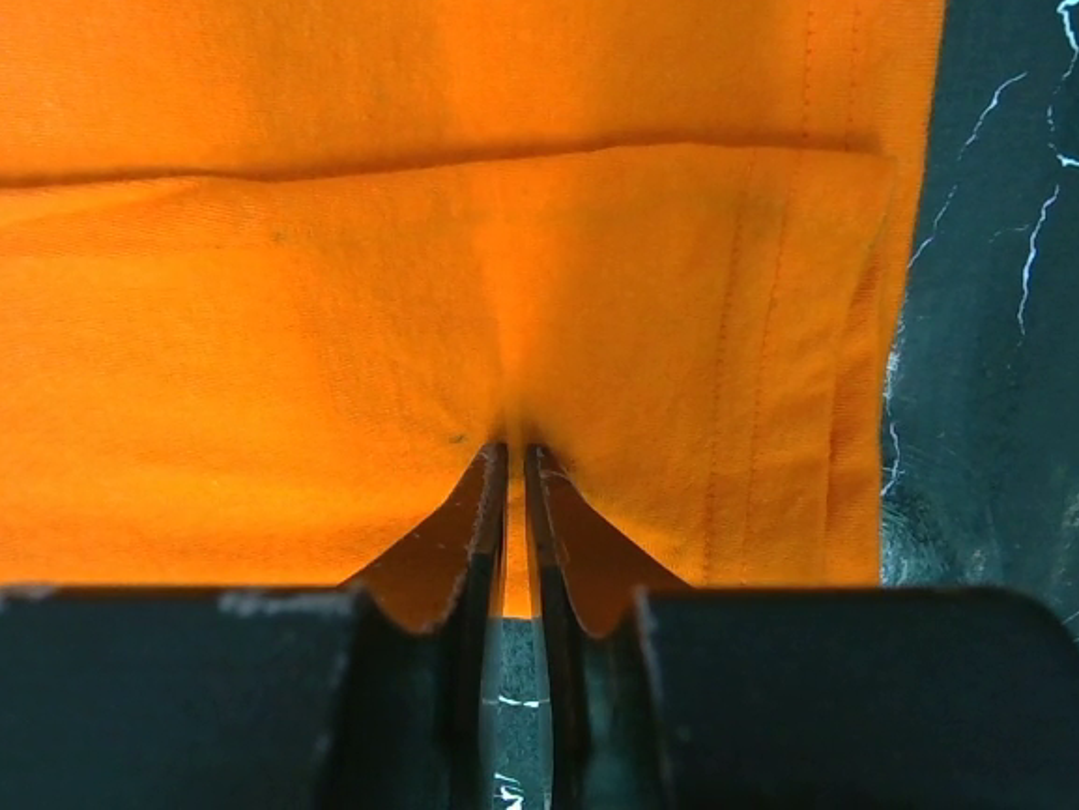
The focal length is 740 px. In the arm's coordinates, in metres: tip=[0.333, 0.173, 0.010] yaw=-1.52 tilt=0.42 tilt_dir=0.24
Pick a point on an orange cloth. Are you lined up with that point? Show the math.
Orange cloth: pixel (305, 206)
Going straight down, the gripper lands at: (515, 464)
Gap right in the image: about -0.037 m
Gap up in the image: about 0.053 m
Image right, in the arm's axes = (cos(yaw), sin(yaw)) = (cos(-1.52), sin(-1.52)) = (0.051, -0.999)
Image up, in the arm's axes = (-sin(yaw), cos(yaw)) = (0.999, 0.051)
Move = gap right * image right + gap up * image up = -0.037 * (0.051, -0.999) + 0.053 * (0.999, 0.051) = (0.051, 0.040) m
Target = tip + move = (0.333, 0.173) + (0.051, 0.040) = (0.384, 0.213) m
Length of the move = sqrt(0.051^2 + 0.040^2) = 0.065 m
Lined up (within 0.02 m)? 0.065 >= 0.02, so no
